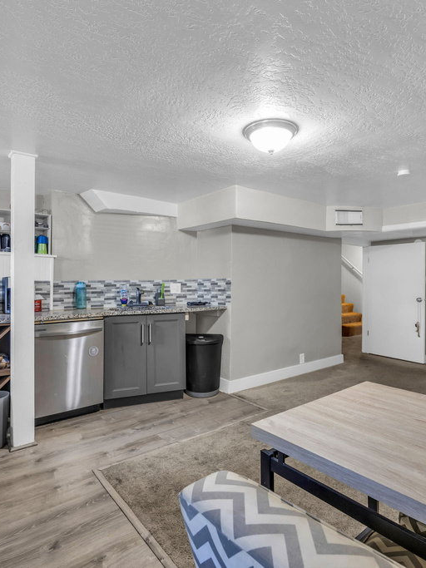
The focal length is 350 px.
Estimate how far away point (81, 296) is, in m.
3.896
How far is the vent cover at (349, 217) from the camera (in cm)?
457.8
